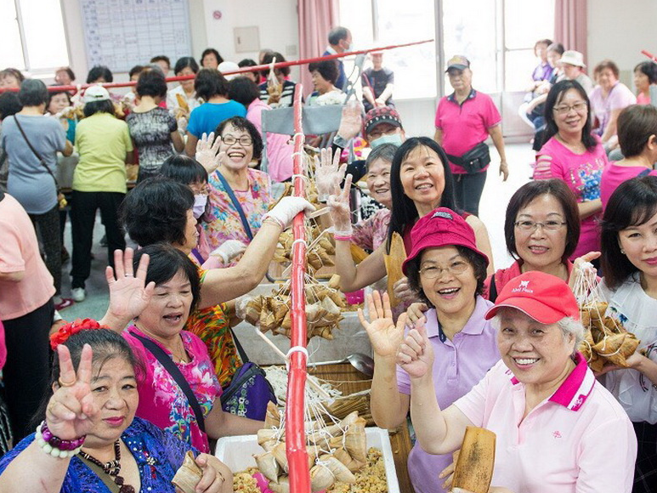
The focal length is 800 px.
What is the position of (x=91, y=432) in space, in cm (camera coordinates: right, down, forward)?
(-44, 34, 144)

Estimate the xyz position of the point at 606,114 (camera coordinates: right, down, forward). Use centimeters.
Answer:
(225, -107, 658)

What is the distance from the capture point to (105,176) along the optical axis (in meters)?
5.59

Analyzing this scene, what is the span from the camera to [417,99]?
1061cm

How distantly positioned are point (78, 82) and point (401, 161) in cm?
837

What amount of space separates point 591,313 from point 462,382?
14.1 inches

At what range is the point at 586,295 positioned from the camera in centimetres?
204

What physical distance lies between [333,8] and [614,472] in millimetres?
8902

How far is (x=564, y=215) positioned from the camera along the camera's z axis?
2.29m

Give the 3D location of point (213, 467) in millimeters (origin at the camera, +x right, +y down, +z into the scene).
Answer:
(-239, 461, 1637)

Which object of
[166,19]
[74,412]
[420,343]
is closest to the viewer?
[74,412]

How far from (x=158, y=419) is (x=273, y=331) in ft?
2.00

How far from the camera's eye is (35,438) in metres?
1.34

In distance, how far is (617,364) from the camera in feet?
6.26

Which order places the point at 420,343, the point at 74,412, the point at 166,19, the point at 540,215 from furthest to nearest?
the point at 166,19
the point at 540,215
the point at 420,343
the point at 74,412

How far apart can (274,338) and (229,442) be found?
3.04 feet

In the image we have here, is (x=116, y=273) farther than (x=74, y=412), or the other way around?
(x=116, y=273)

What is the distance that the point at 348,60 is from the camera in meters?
8.10

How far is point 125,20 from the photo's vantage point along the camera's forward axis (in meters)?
9.77

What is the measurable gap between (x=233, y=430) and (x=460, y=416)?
0.62 metres

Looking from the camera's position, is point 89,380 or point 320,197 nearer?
point 89,380

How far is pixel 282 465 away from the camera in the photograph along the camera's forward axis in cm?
181

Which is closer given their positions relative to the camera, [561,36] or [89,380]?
[89,380]
